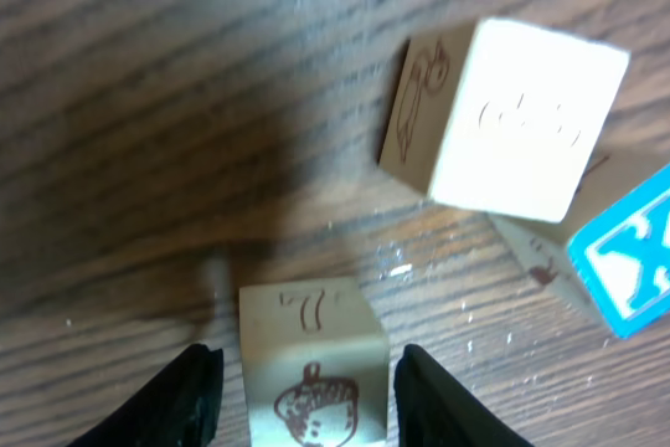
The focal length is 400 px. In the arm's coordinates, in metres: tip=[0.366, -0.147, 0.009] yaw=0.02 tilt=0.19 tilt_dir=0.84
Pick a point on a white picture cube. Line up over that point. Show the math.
White picture cube: at (510, 85)
Spot straight below the gripper: (291, 367)
Offset right in the image ≈ 0.035 m
Offset up in the image ≈ 0.063 m
Image right, in the arm's axes = (cos(yaw), sin(yaw)) = (cos(0.02), sin(0.02)) = (1.000, 0.020)
Image up, in the arm's axes = (-sin(yaw), cos(yaw)) = (-0.020, 1.000)
Move = offset right × image right + offset up × image up = 0.035 × (1.000, 0.020) + 0.063 × (-0.020, 1.000) = (0.034, 0.064) m
New position = tip + move = (0.366, -0.147) + (0.034, 0.064) = (0.400, -0.083) m
Distance to move = √(0.034² + 0.064²) = 0.072 m
Lined up before moving (within 0.02 m)? 0.072 ≥ 0.02, so no
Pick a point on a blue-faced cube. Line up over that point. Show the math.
Blue-faced cube: at (609, 258)
Spot straight below the gripper: (291, 367)
Offset right in the image ≈ 0.064 m
Offset up in the image ≈ 0.031 m
Image right, in the arm's axes = (cos(yaw), sin(yaw)) = (cos(0.02), sin(0.02)) = (1.000, 0.020)
Image up, in the arm's axes = (-sin(yaw), cos(yaw)) = (-0.020, 1.000)
Move = offset right × image right + offset up × image up = 0.064 × (1.000, 0.020) + 0.031 × (-0.020, 1.000) = (0.063, 0.032) m
New position = tip + move = (0.366, -0.147) + (0.063, 0.032) = (0.429, -0.115) m
Distance to move = √(0.063² + 0.032²) = 0.071 m
Lined up before moving (within 0.02 m)? 0.071 ≥ 0.02, so no
